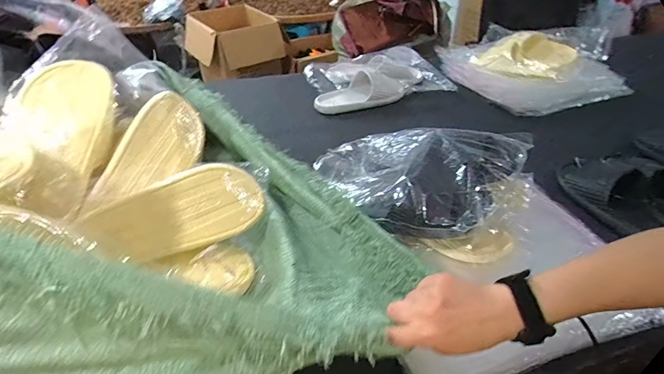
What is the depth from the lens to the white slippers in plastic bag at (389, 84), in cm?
104.2
